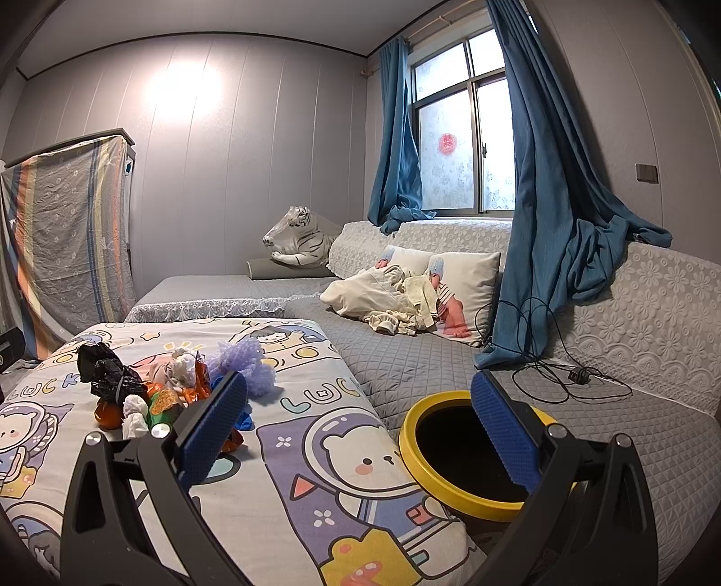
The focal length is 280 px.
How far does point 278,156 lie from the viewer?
2.230 meters

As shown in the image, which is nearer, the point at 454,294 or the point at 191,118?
the point at 454,294

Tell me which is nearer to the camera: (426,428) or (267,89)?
(426,428)

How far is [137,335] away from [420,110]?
2.546m

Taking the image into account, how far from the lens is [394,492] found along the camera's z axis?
0.705 feet

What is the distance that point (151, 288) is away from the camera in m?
1.902

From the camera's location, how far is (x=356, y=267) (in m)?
2.048

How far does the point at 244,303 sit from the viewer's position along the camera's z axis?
1.431 metres

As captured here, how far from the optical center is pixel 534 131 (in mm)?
875

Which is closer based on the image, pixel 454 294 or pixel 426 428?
pixel 426 428

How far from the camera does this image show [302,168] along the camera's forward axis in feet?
7.742

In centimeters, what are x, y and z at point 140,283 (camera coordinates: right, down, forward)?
(-190.9, -8.4, 184.1)

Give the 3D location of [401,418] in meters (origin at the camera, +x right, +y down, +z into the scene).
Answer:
(0.099, 0.300, 0.611)

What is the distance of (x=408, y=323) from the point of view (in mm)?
1064

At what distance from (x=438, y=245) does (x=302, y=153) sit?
1.689m

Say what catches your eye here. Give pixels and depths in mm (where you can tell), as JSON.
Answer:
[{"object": "yellow-rimmed bin", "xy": [432, 478], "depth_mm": 231}, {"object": "black cable", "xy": [549, 387]}, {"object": "grey quilted cover", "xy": [405, 360], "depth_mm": 797}]

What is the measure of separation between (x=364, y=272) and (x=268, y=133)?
1.856 metres

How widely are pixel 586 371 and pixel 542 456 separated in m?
0.923
